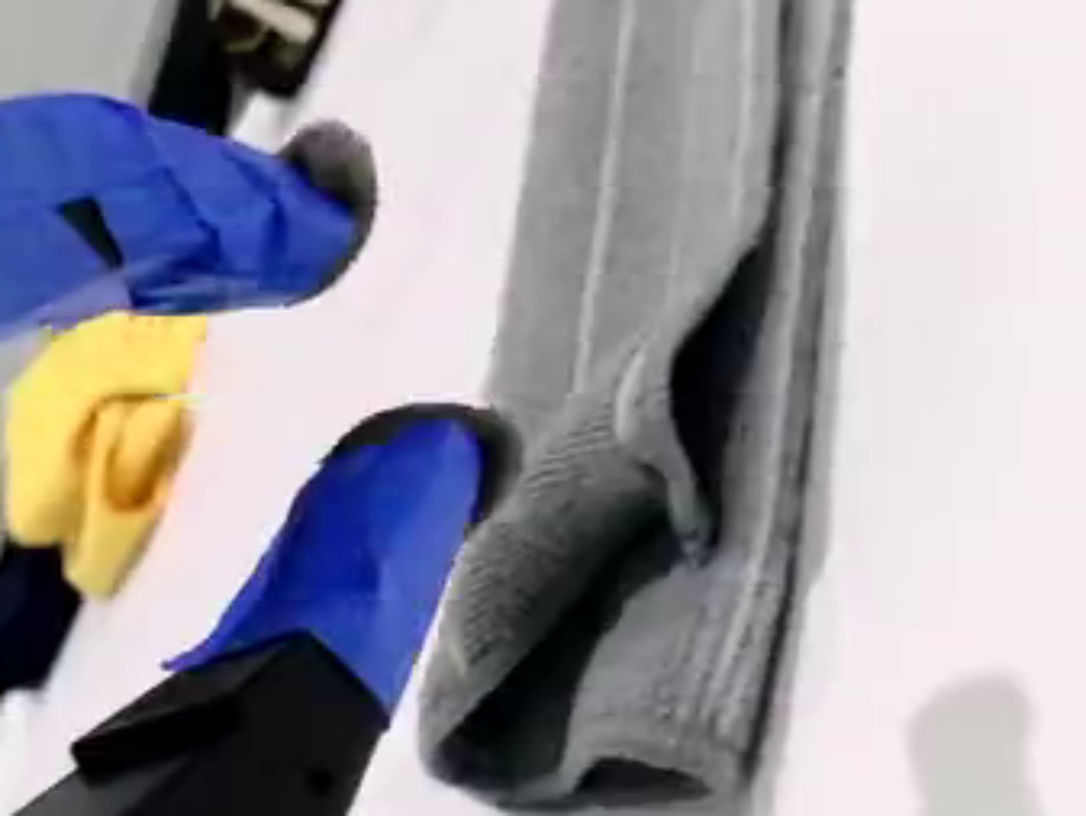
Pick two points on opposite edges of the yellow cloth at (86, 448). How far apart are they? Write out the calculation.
True span ≈ 7.2 cm
Edge pixels: (5, 437), (177, 462)
Apparent span = √((177 − 5)² + (462 − 437)²) = 174 px
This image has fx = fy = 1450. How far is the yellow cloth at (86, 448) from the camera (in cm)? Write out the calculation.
Distance from the camera = focal length × true span / apparent span = 1450 × 7.2 / 174 = 60.0 cm
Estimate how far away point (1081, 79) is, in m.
0.191
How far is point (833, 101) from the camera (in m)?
0.238
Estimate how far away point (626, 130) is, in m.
0.283
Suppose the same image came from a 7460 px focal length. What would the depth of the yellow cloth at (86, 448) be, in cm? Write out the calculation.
Distance from the camera = focal length × true span / apparent span = 7460 × 7.2 / 174 = 308.7 cm
